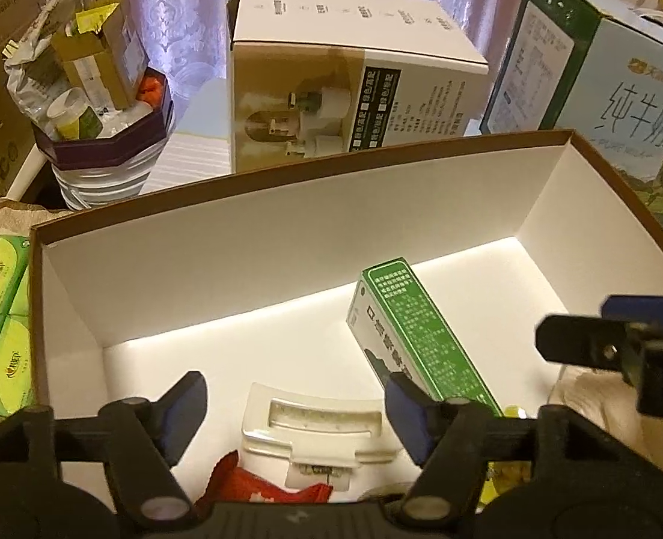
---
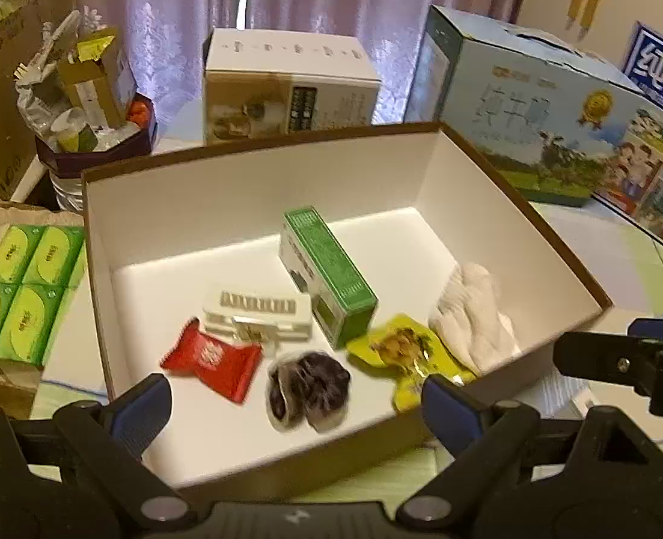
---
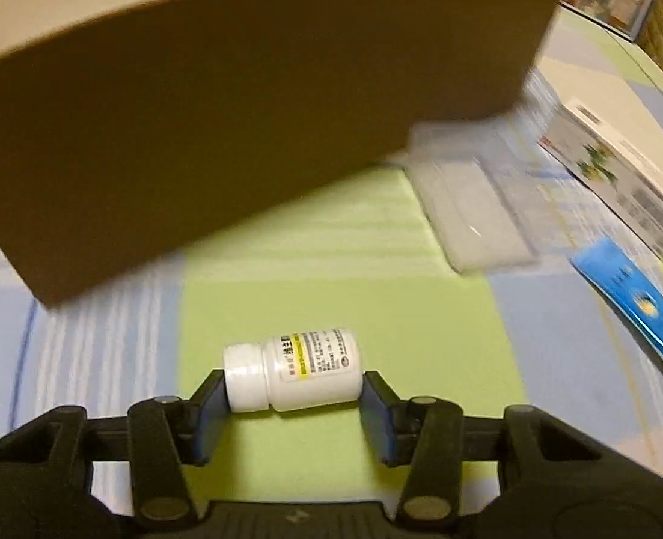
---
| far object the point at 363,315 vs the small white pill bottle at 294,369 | point at 363,315 |
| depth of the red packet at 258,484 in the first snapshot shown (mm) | 202 |
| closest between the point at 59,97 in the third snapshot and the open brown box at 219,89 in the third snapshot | point at 59,97 in the third snapshot |
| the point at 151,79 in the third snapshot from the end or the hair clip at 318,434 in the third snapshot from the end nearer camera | hair clip at 318,434 in the third snapshot from the end |
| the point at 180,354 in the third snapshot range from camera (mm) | 173 |
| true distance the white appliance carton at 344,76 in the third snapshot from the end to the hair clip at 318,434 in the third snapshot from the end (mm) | 227 |
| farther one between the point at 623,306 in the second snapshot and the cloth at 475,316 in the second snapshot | point at 623,306 in the second snapshot |
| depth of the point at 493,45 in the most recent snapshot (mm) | 227 |
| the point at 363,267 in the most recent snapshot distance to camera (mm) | 212 |
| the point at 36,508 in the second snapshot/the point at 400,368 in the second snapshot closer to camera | point at 36,508 in the second snapshot |
